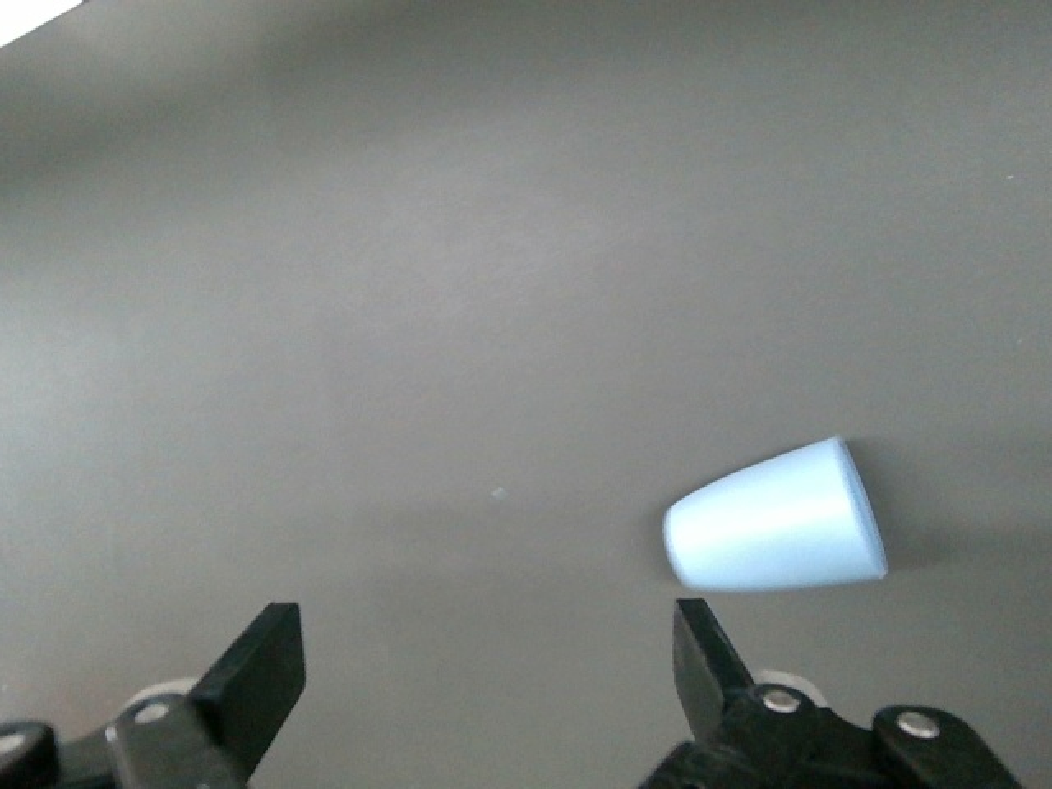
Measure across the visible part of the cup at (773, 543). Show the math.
Actual span: about 7.2 cm
Endpoints: (748, 467), (788, 587)
Span in the image = sqrt((788 - 748)^2 + (587 - 467)^2) = 126 px
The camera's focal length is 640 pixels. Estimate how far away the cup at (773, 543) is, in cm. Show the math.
Depth = focal length * actual span / span in the image = 640 * 7.2 / 126 = 36.6 cm
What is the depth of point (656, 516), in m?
0.43
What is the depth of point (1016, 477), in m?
0.35
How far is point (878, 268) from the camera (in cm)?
36.1
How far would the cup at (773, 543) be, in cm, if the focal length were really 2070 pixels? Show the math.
Depth = focal length * actual span / span in the image = 2070 * 7.2 / 126 = 118.3 cm
